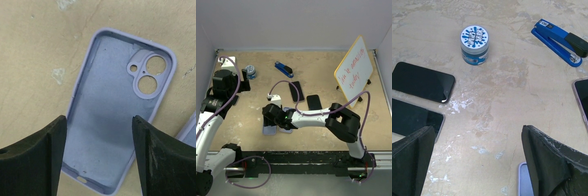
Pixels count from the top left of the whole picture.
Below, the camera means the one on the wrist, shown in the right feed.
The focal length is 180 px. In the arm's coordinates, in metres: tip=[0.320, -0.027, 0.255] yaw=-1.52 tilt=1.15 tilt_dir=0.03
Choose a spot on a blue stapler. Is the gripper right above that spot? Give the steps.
Blue stapler: pixel (560, 41)
Spot straight below the gripper: (478, 146)
Gap right in the picture ≈ 0.195 m
Gap up in the picture ≈ 0.241 m
Picture right, in the arm's axes = (cos(yaw), sin(yaw)) = (cos(-1.52), sin(-1.52)) = (0.051, -0.999)
Picture up, in the arm's axes = (-sin(yaw), cos(yaw)) = (0.999, 0.051)
Move = gap right * picture right + gap up * picture up = 0.195 * (0.051, -0.999) + 0.241 * (0.999, 0.051) = (0.251, -0.183) m
Target = tip + move = (0.320, -0.027) + (0.251, -0.183) = (0.571, -0.210) m
Distance to move = sqrt(0.251^2 + (-0.183)^2) = 0.311 m
Lined up (within 0.02 m)? 0.311 >= 0.02, so no
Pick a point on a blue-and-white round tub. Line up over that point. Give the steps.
Blue-and-white round tub: pixel (474, 39)
Spot straight below the gripper: (478, 146)
Gap right in the picture ≈ -0.011 m
Gap up in the picture ≈ 0.215 m
Picture right, in the arm's axes = (cos(yaw), sin(yaw)) = (cos(-1.52), sin(-1.52)) = (0.051, -0.999)
Picture up, in the arm's axes = (-sin(yaw), cos(yaw)) = (0.999, 0.051)
Move = gap right * picture right + gap up * picture up = -0.011 * (0.051, -0.999) + 0.215 * (0.999, 0.051) = (0.214, 0.022) m
Target = tip + move = (0.320, -0.027) + (0.214, 0.022) = (0.534, -0.005) m
Distance to move = sqrt(0.214^2 + 0.022^2) = 0.215 m
Already lined up (within 0.02 m)? 0.215 >= 0.02, so no
